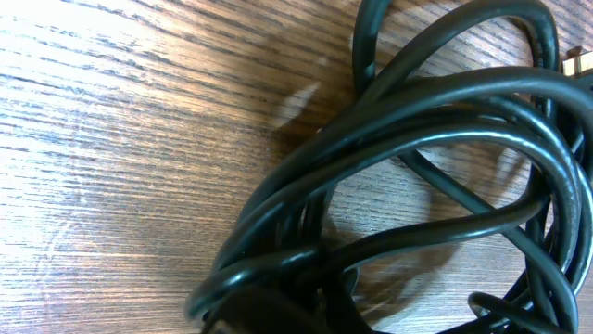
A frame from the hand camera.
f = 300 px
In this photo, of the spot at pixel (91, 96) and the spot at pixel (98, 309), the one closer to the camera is the spot at pixel (91, 96).
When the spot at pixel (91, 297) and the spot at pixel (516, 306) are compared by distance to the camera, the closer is the spot at pixel (91, 297).
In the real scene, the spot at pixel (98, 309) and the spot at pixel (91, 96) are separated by 7 centimetres, point to point.
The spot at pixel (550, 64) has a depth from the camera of 9 centimetres.
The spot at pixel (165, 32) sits 6 centimetres from the camera.
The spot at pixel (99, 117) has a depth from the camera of 7 centimetres.
